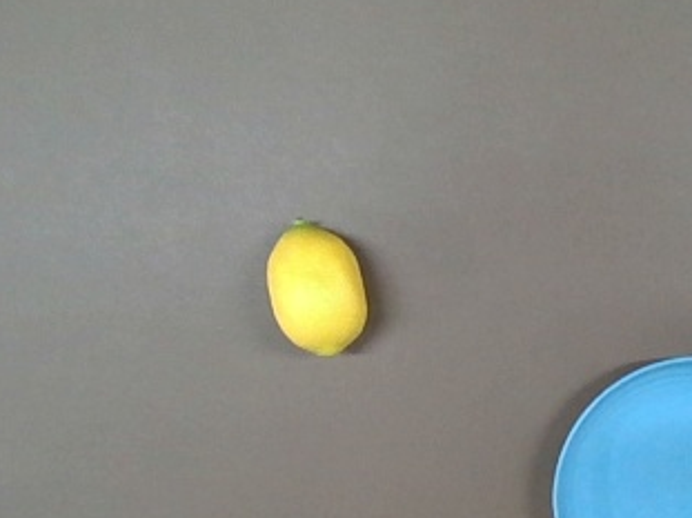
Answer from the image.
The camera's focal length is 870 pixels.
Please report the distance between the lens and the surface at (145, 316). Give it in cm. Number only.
64.3
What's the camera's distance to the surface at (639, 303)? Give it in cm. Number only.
58.5
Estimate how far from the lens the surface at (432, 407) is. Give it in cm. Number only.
61.0
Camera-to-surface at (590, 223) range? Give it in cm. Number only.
59.1
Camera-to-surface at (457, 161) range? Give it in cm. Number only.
60.5
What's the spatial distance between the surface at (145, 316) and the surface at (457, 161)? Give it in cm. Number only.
24.7
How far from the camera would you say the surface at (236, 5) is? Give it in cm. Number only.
62.8
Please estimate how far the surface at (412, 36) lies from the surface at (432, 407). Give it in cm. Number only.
25.7
